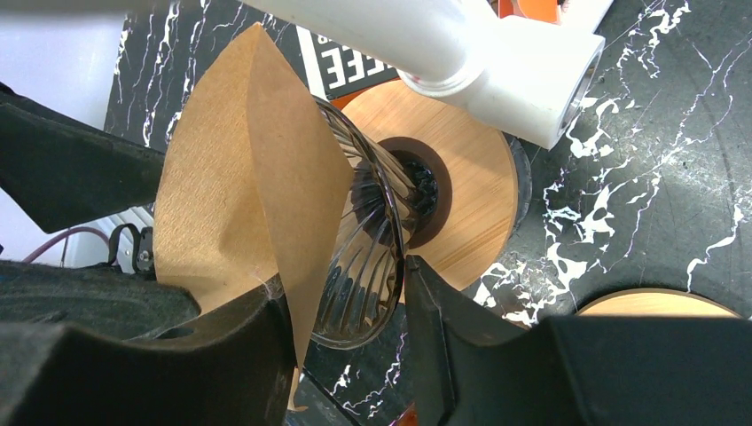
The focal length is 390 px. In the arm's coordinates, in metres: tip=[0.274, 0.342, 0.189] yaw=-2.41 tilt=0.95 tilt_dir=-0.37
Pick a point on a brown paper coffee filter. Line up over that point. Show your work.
Brown paper coffee filter: pixel (257, 173)
Where the gripper would land: (424, 244)
Gap right in the picture ≈ 0.009 m (measured parallel to the ground, though from here the point appears left of the landing spot)
Gap up in the picture ≈ 0.031 m
Picture right, in the arm's axes = (cos(yaw), sin(yaw)) = (cos(-2.41), sin(-2.41)) = (-0.744, -0.668)
Picture up, in the arm's axes = (-sin(yaw), cos(yaw)) = (0.668, -0.744)
Move = gap right · picture right + gap up · picture up = 0.009 · (-0.744, -0.668) + 0.031 · (0.668, -0.744) = (0.014, -0.029) m
Goal = tip + move = (0.274, 0.342) + (0.014, -0.029) = (0.288, 0.313) m
Length of the move = √(0.014² + (-0.029)²) = 0.032 m
Lined up to begin with (within 0.02 m)? 0.032 ≥ 0.02, so no
